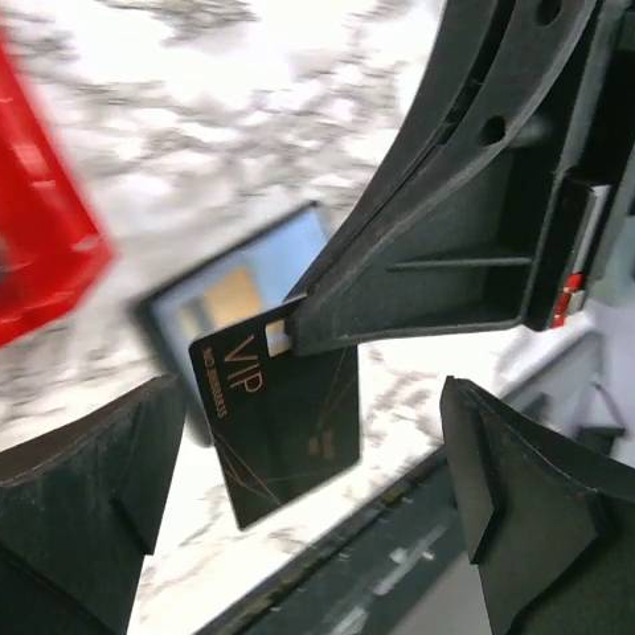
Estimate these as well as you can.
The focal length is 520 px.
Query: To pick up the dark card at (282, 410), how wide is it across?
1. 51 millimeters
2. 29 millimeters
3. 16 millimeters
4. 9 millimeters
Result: 1
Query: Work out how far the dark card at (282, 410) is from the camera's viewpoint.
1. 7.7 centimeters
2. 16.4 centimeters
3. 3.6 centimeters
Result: 2
